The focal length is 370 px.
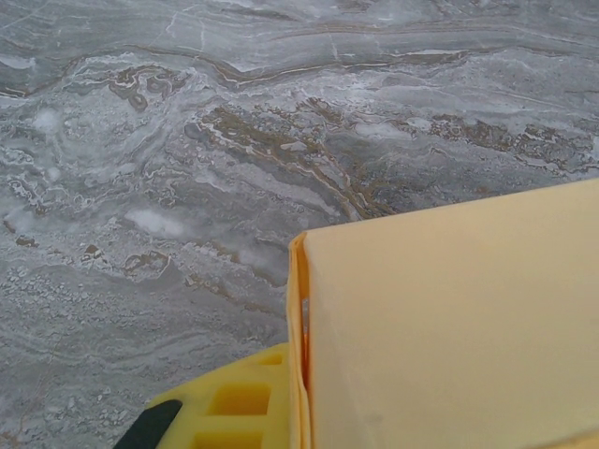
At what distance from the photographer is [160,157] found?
8.83 inches

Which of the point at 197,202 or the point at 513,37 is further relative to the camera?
the point at 513,37

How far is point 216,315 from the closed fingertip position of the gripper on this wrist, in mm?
94

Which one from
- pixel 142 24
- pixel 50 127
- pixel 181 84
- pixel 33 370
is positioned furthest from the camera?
pixel 142 24

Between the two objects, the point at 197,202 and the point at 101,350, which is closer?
the point at 101,350

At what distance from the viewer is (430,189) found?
229 millimetres

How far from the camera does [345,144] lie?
0.243m

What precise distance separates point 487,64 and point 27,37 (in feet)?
1.203

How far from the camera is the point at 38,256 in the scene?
0.602 ft

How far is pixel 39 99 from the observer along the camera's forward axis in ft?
0.794

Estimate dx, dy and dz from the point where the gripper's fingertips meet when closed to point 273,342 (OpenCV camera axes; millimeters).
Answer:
(-15, 20, 78)

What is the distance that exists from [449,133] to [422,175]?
49 mm

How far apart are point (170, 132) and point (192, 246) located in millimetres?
87

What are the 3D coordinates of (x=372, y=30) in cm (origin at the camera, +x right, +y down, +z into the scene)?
(6.1, -17.1, 32.1)

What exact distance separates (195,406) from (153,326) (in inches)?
4.80

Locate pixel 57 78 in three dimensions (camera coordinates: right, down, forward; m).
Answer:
(-0.173, -0.103, 0.255)

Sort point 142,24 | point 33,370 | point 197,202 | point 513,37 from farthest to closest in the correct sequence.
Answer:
point 513,37, point 142,24, point 197,202, point 33,370

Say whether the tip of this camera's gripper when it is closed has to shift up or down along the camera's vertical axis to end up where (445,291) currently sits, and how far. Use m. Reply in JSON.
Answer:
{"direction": "up", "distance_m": 0.019}

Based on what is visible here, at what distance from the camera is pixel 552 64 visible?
317mm

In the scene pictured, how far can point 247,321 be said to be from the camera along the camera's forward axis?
0.576ft

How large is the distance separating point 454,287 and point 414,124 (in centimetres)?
19.4

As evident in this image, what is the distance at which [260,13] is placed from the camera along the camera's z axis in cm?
32.1

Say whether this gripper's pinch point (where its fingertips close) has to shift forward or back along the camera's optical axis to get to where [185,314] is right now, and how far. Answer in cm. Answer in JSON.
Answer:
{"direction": "forward", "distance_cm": 8.2}

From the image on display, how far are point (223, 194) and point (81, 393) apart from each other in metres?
0.117

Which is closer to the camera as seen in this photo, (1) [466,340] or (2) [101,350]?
(1) [466,340]

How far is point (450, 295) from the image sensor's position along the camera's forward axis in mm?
89

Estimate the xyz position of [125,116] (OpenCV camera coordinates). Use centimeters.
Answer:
(-11.7, -7.2, 24.0)
